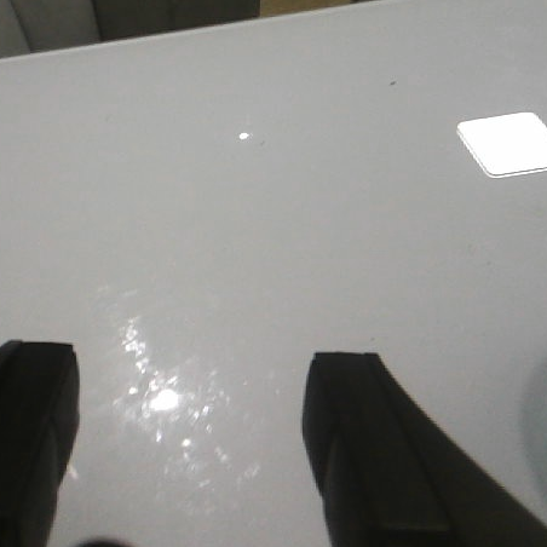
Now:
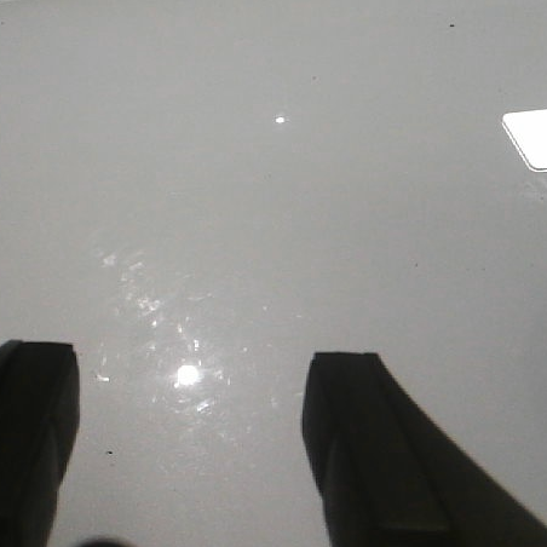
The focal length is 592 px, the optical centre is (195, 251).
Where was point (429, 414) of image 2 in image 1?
hidden
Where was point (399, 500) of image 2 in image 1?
on the gripper
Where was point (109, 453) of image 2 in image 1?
out of view
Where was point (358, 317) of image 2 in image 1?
hidden
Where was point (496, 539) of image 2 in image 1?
on the gripper
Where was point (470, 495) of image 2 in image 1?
on the gripper
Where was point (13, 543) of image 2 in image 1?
on the gripper
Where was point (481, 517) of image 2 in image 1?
on the gripper
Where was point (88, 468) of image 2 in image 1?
out of view
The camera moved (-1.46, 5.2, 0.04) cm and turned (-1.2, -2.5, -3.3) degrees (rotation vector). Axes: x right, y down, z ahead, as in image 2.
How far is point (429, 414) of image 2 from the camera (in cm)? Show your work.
Same point in image 1: hidden, so can't triangulate
Depth by eye ≈ 34.1 cm
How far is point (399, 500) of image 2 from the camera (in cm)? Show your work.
Same point in image 1: it moves with the camera, so can't triangulate
Depth by eye ≈ 7.6 cm
